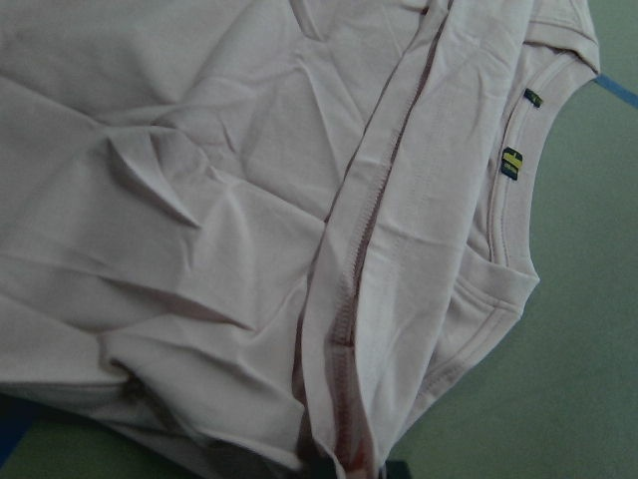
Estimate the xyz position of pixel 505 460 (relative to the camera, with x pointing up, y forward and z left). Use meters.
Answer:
(-0.096, 0.198, -0.080)

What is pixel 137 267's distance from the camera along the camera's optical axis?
172 mm

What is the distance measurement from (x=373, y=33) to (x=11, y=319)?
212mm

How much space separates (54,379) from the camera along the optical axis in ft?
0.50

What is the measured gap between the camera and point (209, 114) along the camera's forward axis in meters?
0.21

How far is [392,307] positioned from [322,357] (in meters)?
0.04

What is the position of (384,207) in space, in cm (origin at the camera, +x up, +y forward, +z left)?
(1.4, 20.9, -2.9)

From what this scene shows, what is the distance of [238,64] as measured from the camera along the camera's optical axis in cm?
21.8

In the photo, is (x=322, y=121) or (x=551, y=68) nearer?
(x=322, y=121)

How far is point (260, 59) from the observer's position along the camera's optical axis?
223 millimetres

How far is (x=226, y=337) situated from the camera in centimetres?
17.2

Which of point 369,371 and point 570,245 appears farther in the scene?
point 570,245

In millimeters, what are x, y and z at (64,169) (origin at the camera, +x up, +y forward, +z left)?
(27, 178, 99)

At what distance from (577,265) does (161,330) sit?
0.679 ft

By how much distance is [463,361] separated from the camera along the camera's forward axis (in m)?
0.20

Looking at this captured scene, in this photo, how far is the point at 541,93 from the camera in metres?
0.27

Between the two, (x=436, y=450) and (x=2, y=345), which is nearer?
(x=2, y=345)

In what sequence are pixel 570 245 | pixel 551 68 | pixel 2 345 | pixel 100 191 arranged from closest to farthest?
pixel 2 345
pixel 100 191
pixel 570 245
pixel 551 68

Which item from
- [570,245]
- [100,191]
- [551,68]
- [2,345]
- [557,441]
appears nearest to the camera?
[2,345]

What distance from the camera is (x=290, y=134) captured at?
0.21 meters

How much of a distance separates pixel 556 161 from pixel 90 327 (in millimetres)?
247

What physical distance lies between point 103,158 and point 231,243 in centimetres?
6.0

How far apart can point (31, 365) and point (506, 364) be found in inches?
7.52
